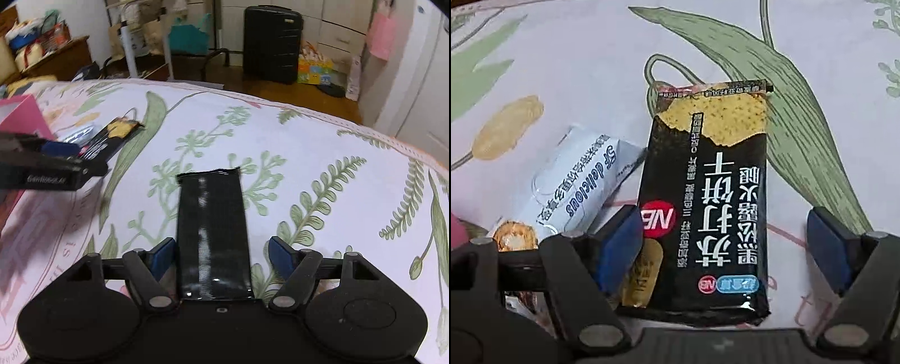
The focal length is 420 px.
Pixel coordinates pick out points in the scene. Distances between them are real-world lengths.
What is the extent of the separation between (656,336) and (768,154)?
0.456 ft

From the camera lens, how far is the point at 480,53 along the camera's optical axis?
0.887ft

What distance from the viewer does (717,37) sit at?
245 mm

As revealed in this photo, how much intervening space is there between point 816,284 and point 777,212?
0.04 metres

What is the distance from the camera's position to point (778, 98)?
0.21m

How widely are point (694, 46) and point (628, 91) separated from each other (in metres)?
0.05

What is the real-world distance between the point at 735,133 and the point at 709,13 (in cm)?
11.7

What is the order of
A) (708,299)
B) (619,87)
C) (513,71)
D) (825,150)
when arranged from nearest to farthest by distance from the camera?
1. (708,299)
2. (825,150)
3. (619,87)
4. (513,71)

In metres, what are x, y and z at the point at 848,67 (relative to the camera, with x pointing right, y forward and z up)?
(0.097, 0.215, 0.063)

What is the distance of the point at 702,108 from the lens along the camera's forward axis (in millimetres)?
196

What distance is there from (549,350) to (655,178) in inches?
4.70

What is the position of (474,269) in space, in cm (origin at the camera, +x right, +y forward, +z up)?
(-4.7, 8.8, -2.2)

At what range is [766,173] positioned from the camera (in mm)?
186

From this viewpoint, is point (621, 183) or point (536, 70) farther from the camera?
point (536, 70)

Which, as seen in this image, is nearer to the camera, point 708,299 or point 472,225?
point 708,299

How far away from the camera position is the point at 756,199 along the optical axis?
6.51 inches

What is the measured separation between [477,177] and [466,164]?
0.01 metres

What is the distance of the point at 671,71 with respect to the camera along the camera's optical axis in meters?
0.23

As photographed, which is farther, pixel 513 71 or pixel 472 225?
pixel 513 71

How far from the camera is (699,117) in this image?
7.61 inches

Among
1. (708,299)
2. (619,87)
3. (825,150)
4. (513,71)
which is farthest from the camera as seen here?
(513,71)

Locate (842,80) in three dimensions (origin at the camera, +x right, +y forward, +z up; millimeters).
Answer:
(91, 211, 54)

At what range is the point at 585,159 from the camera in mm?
180
